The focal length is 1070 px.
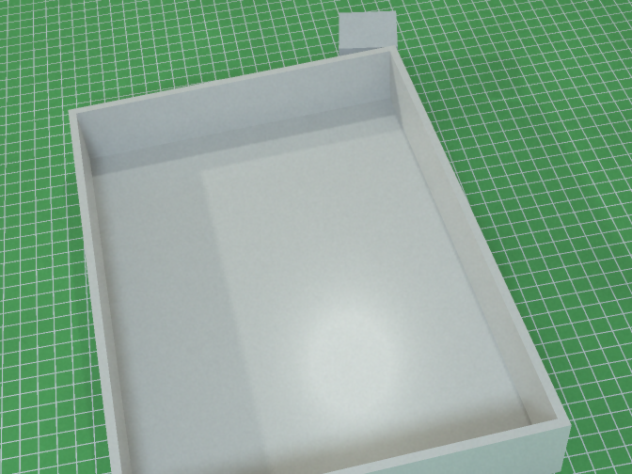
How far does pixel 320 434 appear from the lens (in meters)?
0.475

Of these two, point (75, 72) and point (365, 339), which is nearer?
point (365, 339)

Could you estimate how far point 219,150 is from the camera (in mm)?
600

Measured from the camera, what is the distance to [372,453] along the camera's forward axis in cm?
46.7

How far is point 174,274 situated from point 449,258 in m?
0.139

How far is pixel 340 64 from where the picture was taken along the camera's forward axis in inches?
23.38

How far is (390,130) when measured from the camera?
60.3 centimetres

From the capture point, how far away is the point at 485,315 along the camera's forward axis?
1.678 feet

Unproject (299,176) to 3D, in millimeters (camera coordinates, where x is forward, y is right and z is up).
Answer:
(583, -9, 33)

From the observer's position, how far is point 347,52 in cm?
60.8

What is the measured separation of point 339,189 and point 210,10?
0.188 metres

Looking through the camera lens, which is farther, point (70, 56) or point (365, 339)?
point (70, 56)

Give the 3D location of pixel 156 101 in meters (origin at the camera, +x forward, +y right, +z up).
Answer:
(0.582, -0.087, 0.075)

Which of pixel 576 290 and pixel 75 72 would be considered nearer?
pixel 576 290

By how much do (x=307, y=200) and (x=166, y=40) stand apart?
173mm

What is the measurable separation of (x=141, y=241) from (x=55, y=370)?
0.085 metres

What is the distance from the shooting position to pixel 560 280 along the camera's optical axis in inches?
20.81
